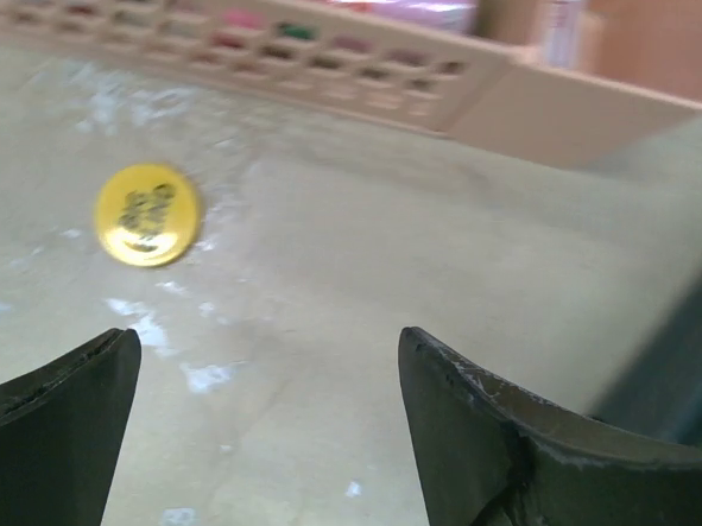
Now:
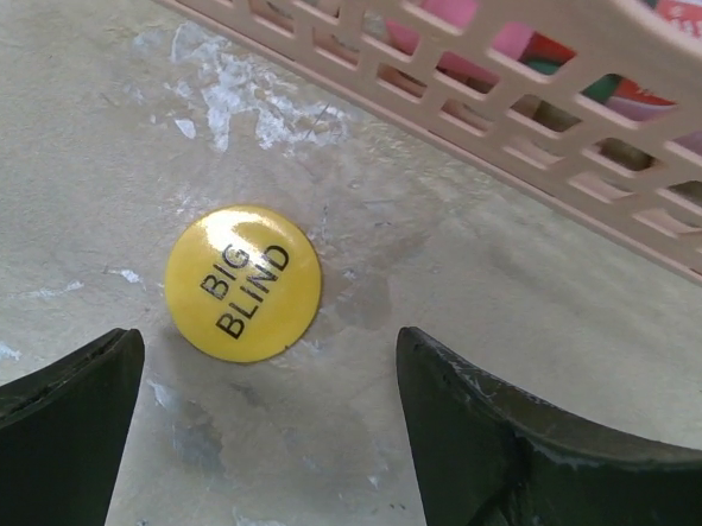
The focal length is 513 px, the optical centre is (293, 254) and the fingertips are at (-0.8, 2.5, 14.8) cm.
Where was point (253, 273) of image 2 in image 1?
[152, 206]
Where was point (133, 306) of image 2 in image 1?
[81, 252]
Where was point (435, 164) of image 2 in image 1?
[251, 107]
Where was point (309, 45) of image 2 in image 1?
[143, 53]
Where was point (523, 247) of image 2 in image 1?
[320, 144]
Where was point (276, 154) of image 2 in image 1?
[148, 129]
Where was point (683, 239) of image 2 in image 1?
[399, 107]
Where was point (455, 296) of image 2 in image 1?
[287, 186]
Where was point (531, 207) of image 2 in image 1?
[319, 117]
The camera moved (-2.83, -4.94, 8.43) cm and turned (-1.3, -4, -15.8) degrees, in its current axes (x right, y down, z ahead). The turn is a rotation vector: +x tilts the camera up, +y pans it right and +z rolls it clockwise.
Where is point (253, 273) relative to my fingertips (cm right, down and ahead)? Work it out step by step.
In image 1: (152, 206)
Lens distortion: small
Corrected for the turn = (152, 206) rotated by (1.3, 4, 15.8) degrees = (209, 164)
Parallax in y = 164 - 273 = -109 px
Pixels from centre = 164 - 254 = -90 px
Depth = (focal length × move down - pixels from centre × move ahead) / parallax = (513 × (-4.94) - (-90) × 8.43) / (-109) = (-2534.22 - (-758.7)) / (-109) = -1775.52 / (-109) = 16.3 cm
Right of the camera = (x - centre x) × depth / focal length = (253 - 293) × 16.3 / 513 = -1.3 cm
Down from the camera = (y - centre y) × depth / focal length = (273 - 254) × 16.3 / 513 = 0.6 cm
From the fingertips = (right, down, depth) - fingertips = (-1.3, 0.6, 16.3) - (-0.8, 2.5, 14.8) = (-0.5, -1.9, 1.5) cm
Between the fingers? no
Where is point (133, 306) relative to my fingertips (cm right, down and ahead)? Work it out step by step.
In image 1: (81, 252)
Lens distortion: small
Corrected for the turn = (81, 252) rotated by (1.3, 4, 15.8) degrees = (131, 189)
Parallax in y = 189 - 306 = -117 px
Pixels from centre = 189 - 254 = -65 px
Depth = (focal length × move down - pixels from centre × move ahead) / parallax = (513 × (-4.94) - (-65) × 8.43) / (-117) = (-2534.22 - (-547.95)) / (-117) = -1986.27 / (-117) = 17.0 cm
Right of the camera = (x - centre x) × depth / focal length = (133 - 293) × 17.0 / 513 = -5.3 cm
Down from the camera = (y - centre y) × depth / focal length = (306 - 254) × 17.0 / 513 = 1.7 cm
From the fingertips = (right, down, depth) - fingertips = (-5.3, 1.7, 17.0) - (-0.8, 2.5, 14.8) = (-4.5, -0.8, 2.2) cm
Between the fingers? no
